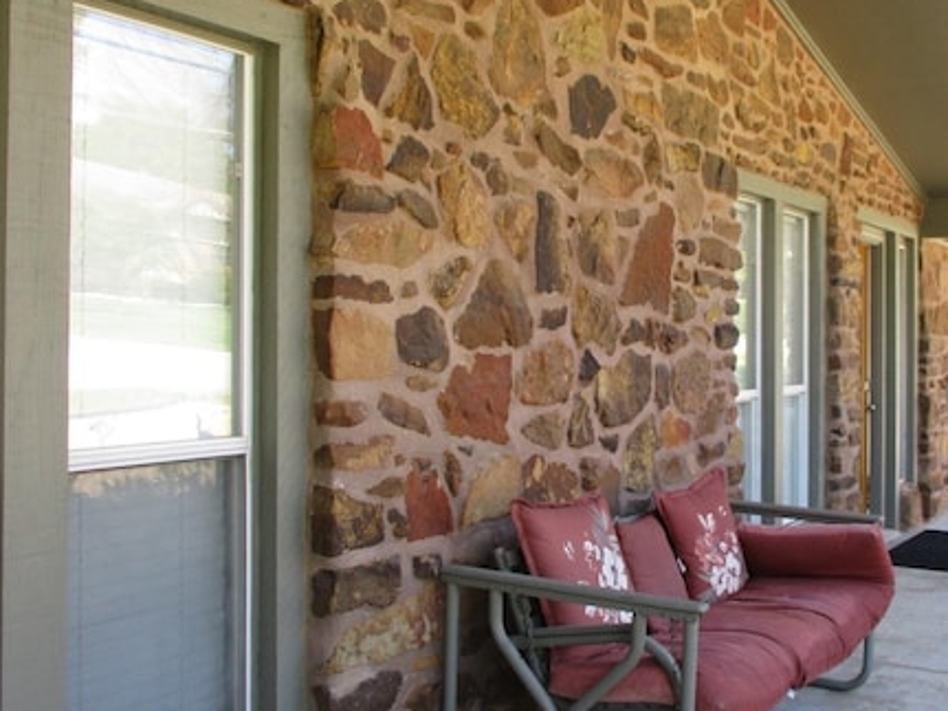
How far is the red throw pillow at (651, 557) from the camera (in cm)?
364.6
